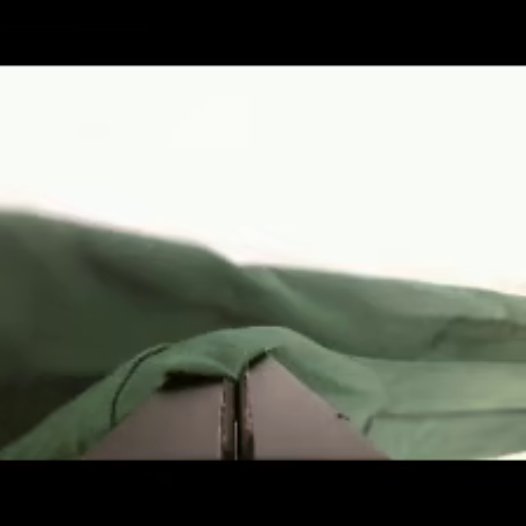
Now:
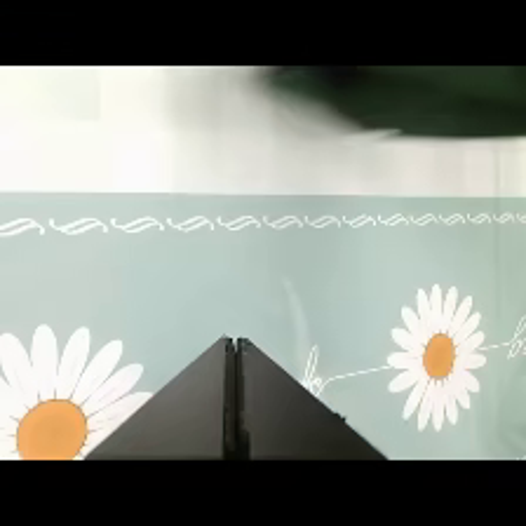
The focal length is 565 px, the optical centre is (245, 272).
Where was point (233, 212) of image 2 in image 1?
out of view
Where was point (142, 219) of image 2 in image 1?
out of view
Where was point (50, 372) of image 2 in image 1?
out of view
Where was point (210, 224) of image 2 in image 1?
out of view
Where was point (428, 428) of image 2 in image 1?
out of view
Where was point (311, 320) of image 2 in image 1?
out of view
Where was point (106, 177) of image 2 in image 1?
out of view
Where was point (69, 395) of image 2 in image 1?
out of view
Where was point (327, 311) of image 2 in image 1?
out of view
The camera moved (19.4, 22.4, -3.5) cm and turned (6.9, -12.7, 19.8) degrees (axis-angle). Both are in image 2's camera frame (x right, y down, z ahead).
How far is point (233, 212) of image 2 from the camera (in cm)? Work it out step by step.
Match in image 1: out of view, so can't triangulate
Depth by eye ≈ 36.4 cm
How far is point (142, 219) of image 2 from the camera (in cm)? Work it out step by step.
Match in image 1: out of view, so can't triangulate
Depth by eye ≈ 33.3 cm
